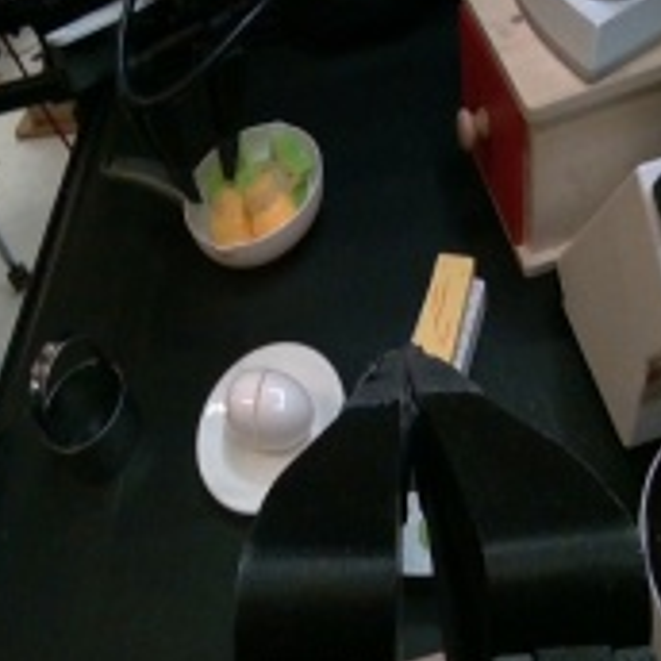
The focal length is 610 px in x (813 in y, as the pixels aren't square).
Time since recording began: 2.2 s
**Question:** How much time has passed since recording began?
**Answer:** 2.2 seconds have passed since recording began.

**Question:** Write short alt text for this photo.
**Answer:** Gripper above a dark table with toy-like kitchen items

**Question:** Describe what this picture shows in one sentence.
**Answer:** A black gripper reaches over a dark table holding a bowl of green and orange pieces, an egg-shaped object on a white plate, a dark cup and a small wooden cabinet.

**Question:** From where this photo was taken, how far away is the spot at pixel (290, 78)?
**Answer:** Looks like 61.3 centimeters.

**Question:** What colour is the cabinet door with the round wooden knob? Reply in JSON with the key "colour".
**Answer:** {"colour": "red"}

